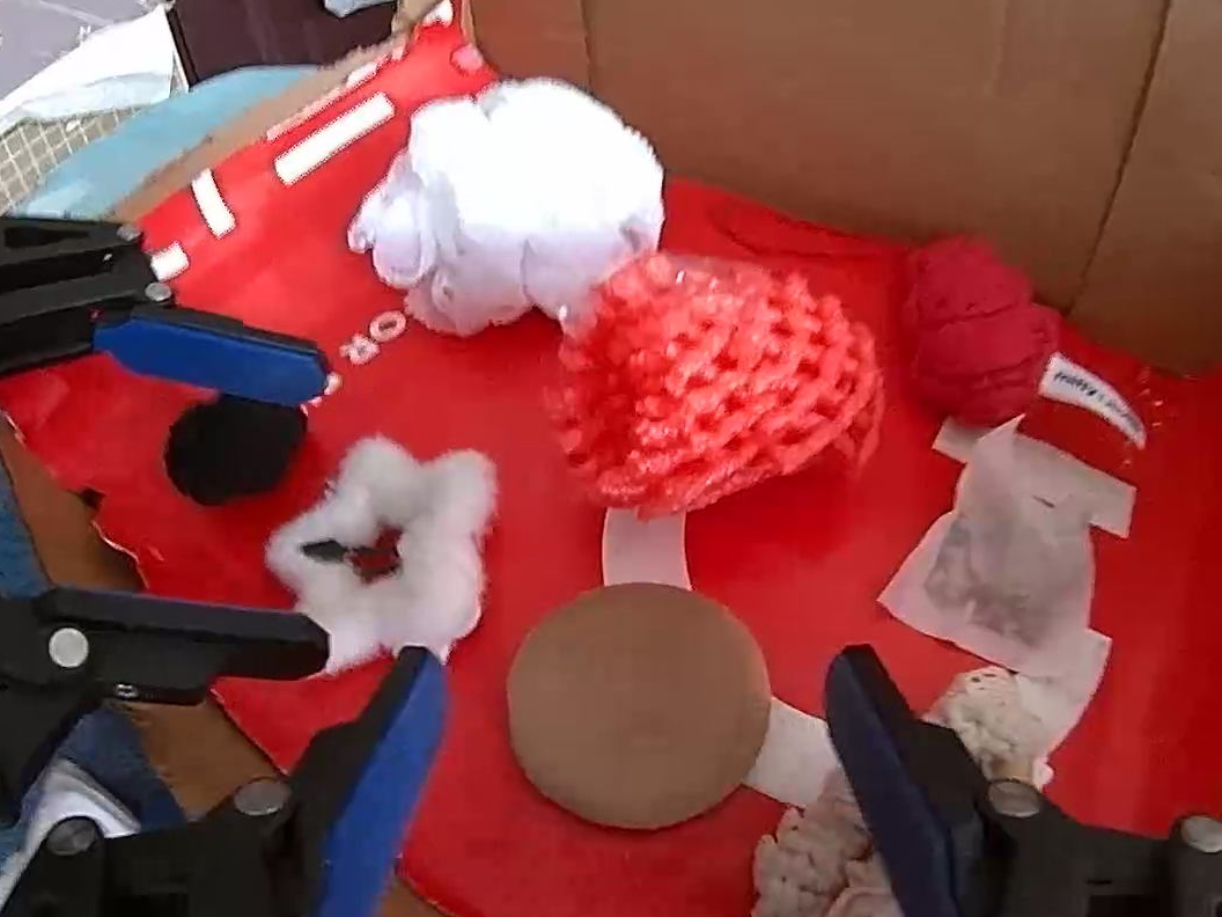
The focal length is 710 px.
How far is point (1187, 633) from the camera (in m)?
0.14
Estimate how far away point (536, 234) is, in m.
0.19
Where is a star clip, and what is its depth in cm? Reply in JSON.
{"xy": [448, 588], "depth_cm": 14.3}
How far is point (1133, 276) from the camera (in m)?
0.19
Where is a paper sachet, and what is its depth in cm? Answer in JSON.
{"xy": [1003, 565], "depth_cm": 15.1}
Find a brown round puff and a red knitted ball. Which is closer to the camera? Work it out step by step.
Brown round puff: at (639, 721), depth ≈ 13.8 cm
Red knitted ball: at (969, 334), depth ≈ 17.9 cm
Depths: 13.8 < 17.9
Closer to the camera: brown round puff
